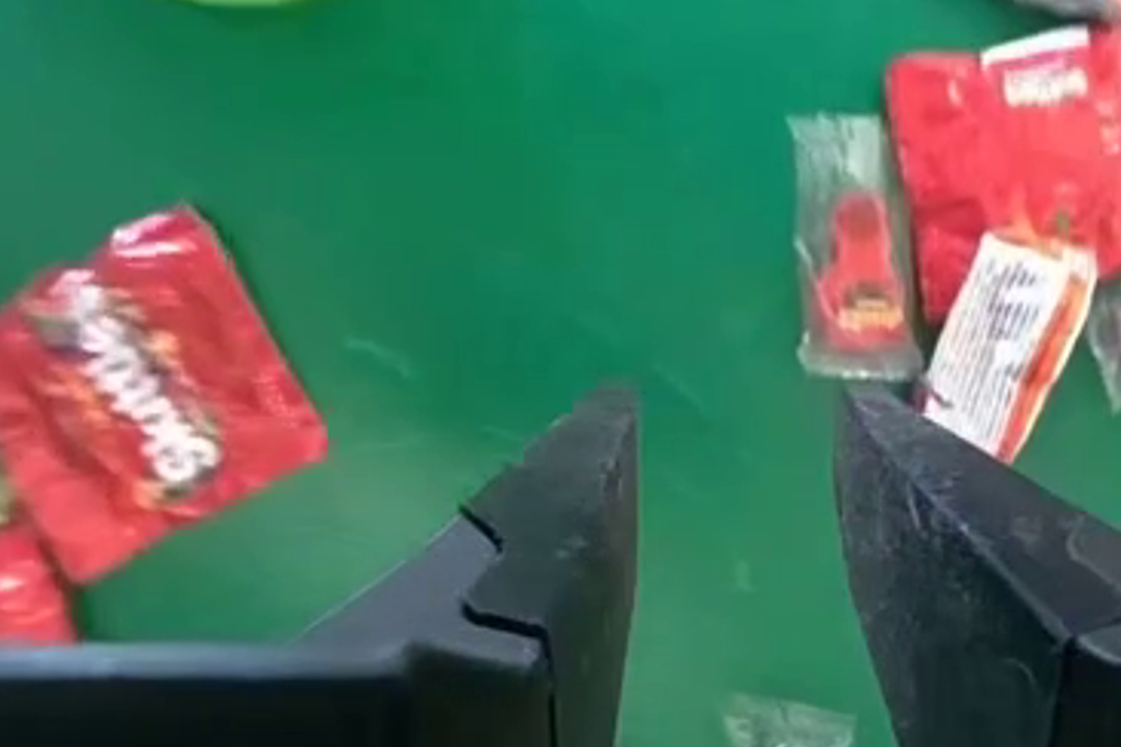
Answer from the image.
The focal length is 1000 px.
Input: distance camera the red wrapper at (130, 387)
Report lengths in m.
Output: 0.266 m.
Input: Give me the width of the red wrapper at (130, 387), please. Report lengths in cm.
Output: I'd say 7.5 cm.
